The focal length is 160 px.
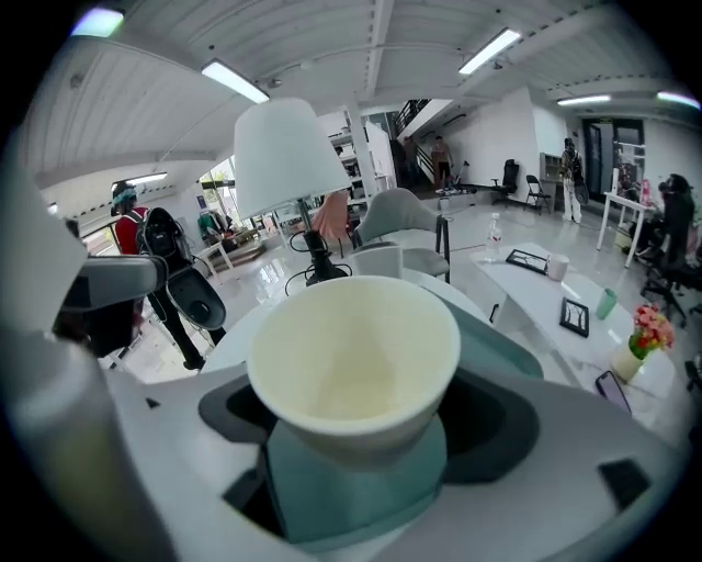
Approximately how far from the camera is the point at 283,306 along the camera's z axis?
95 mm

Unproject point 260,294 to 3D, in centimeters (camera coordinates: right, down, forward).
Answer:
(-121.1, 19.2, 193.9)

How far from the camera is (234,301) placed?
6.511 feet

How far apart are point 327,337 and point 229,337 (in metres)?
0.317

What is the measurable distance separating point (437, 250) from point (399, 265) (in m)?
0.777

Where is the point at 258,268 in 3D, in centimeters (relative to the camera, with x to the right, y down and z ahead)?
(-182.7, -21.1, 285.1)

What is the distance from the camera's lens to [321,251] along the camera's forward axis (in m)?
0.333

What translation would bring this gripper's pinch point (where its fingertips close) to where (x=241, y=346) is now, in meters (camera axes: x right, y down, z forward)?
(-0.201, 0.069, 0.150)

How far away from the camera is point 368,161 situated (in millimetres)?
2722

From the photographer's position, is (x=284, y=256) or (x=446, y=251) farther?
(x=284, y=256)

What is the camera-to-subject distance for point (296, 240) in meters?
2.999

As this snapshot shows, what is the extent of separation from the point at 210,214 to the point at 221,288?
2587 mm

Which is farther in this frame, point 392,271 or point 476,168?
point 476,168

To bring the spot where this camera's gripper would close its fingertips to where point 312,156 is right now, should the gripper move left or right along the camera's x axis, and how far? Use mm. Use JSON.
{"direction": "left", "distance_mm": 54}

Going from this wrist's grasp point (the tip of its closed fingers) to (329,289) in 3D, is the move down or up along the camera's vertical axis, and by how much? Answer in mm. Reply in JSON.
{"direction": "up", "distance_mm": 47}

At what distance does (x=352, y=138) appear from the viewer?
8.292ft

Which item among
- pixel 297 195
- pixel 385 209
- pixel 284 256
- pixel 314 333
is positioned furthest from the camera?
pixel 284 256

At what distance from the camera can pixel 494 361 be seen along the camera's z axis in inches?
5.53

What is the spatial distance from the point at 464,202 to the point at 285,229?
4035 millimetres

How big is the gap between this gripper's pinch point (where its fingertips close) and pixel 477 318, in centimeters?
18.0

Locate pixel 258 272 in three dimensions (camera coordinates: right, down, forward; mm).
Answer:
(-1696, -120, 2648)

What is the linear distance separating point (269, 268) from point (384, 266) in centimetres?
287.6

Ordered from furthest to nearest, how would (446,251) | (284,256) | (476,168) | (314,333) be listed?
(476,168) → (284,256) → (446,251) → (314,333)

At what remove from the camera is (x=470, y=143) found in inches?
126.33

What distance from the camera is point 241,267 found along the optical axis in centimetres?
319.8

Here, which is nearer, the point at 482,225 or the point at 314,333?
the point at 314,333

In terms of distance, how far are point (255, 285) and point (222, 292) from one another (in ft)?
2.587
